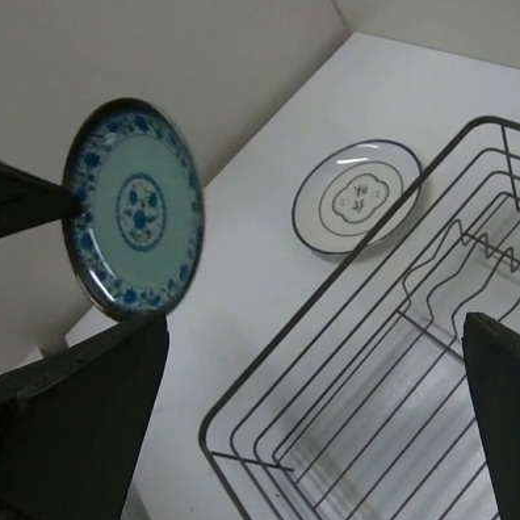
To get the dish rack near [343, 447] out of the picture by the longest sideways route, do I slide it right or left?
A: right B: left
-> B
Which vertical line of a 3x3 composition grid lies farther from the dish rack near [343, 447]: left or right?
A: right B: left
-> B
